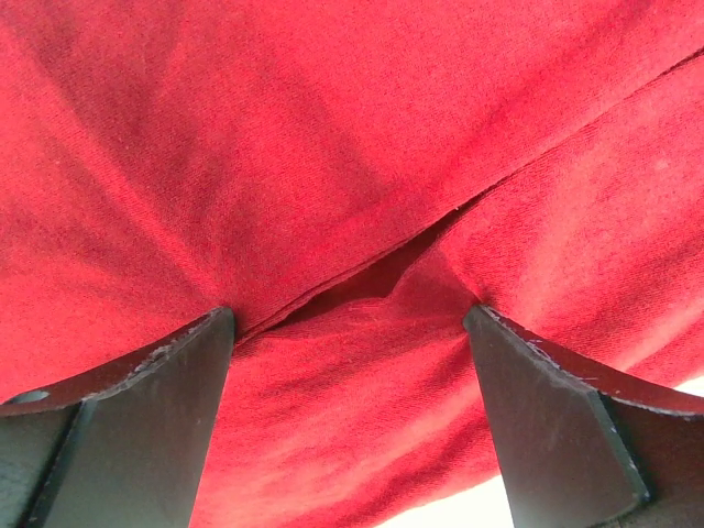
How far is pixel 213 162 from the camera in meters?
0.120

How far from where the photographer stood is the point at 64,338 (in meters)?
0.145

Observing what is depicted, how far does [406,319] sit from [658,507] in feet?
0.286

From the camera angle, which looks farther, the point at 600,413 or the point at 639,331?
the point at 639,331

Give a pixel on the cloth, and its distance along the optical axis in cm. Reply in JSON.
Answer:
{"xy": [352, 219], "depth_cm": 12.6}

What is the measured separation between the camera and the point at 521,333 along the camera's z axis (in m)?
0.116

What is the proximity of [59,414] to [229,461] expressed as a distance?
0.119 metres

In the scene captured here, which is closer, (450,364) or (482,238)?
(482,238)

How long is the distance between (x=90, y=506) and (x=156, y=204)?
0.264 feet

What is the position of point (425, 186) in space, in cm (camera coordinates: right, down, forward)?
(1.8, -2.1, 12.1)

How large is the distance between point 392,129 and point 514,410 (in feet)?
0.267

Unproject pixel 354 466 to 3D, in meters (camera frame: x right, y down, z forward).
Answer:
(-0.002, 0.082, 0.168)

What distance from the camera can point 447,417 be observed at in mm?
156

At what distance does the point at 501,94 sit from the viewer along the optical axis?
0.369ft

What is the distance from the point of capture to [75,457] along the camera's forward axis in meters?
0.065

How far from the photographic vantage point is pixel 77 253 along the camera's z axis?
130mm

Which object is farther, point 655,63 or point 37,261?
point 37,261

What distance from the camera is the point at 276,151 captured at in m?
0.119
